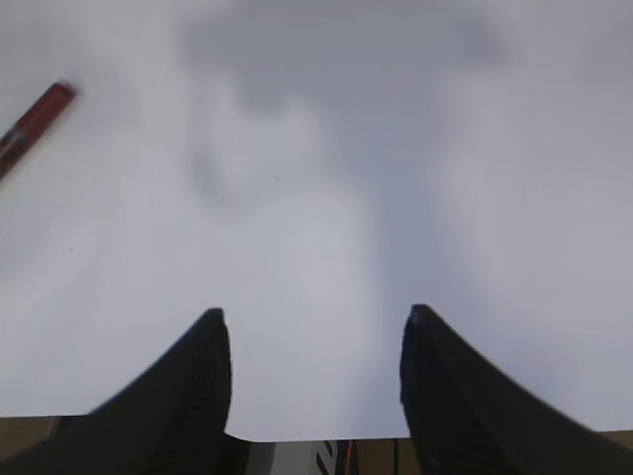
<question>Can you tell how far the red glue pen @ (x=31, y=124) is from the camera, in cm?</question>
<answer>It's roughly 27 centimetres from the lens.</answer>
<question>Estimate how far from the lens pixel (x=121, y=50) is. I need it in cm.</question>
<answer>That's 27 centimetres.</answer>
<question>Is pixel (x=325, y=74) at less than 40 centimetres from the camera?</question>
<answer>Yes</answer>
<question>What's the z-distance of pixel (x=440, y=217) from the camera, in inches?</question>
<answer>I'd say 11 inches.</answer>
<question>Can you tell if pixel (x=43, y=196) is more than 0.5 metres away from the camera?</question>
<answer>No</answer>
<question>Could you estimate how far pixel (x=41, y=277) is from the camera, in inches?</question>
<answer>About 12 inches.</answer>
